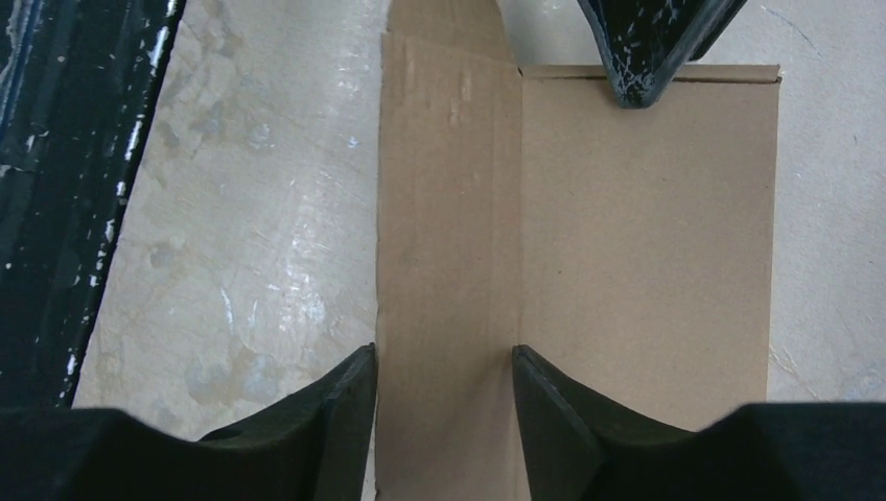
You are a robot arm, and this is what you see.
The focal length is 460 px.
Would a 5 cm advance of the TCP along its approach vector fall short of the box @ (577, 209)? (yes/no)
Answer: no
Where's the box @ (577, 209) relative to the claw, left or right?
Answer: right
